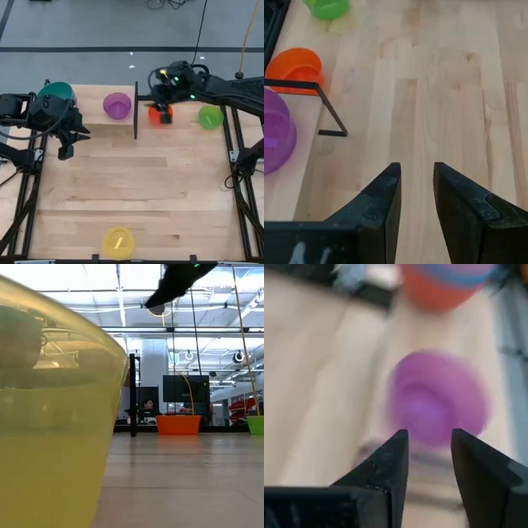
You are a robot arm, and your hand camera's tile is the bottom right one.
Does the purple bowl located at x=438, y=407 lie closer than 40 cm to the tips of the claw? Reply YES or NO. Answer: YES
